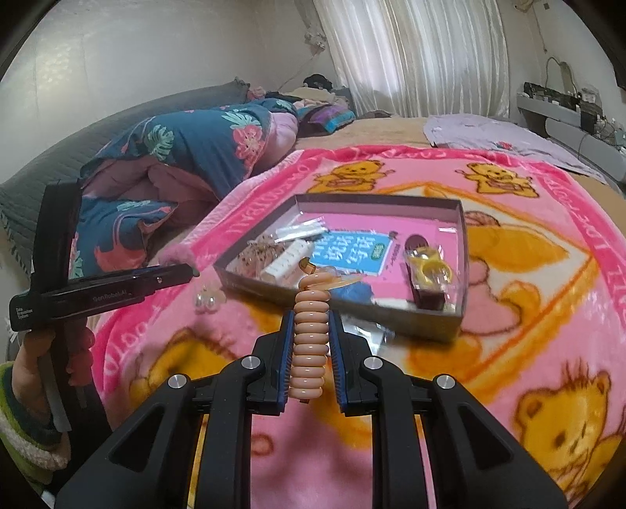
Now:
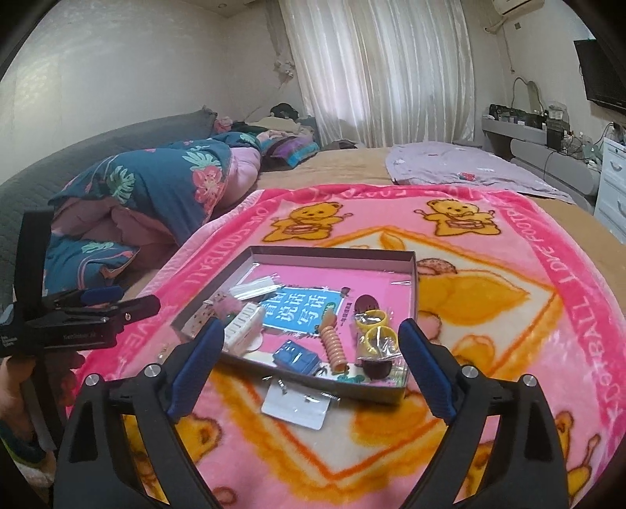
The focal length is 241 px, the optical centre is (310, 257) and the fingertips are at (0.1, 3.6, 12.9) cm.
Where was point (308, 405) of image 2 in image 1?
[361, 338]
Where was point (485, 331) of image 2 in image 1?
[530, 279]
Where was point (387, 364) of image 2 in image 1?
[441, 298]
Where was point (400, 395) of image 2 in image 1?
[456, 330]
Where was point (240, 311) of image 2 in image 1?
[288, 246]
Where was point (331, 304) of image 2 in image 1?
[380, 244]
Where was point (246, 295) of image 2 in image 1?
[293, 236]
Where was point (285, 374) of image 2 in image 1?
[338, 304]
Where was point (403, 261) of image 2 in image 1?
[449, 209]
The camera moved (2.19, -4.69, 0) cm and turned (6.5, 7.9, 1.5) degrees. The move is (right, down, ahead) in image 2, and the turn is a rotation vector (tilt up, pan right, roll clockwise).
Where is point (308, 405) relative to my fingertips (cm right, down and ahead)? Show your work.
Match in image 1: (361, 338)
Lens distortion: too large to triangulate
Depth by eye ≈ 20.0 cm
Right of the camera ≈ -0.2 cm
Down from the camera ≈ 14.3 cm
From the fingertips = (right, down, depth) − fingertips = (-0.2, 14.3, 20.0) − (0.1, 3.6, 12.9) = (-0.3, 10.7, 7.1) cm
Between the fingers? no
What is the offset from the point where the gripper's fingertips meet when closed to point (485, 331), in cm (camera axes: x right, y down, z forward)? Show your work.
Match in image 1: (530, 279)
Lens distortion: too large to triangulate
Depth by eye ≈ 22.9 cm
Right of the camera ≈ 21.6 cm
Down from the camera ≈ 9.1 cm
From the fingertips = (right, down, depth) − fingertips = (21.6, 9.1, 22.9) − (0.1, 3.6, 12.9) = (21.5, 5.5, 10.0) cm
Between the fingers? no
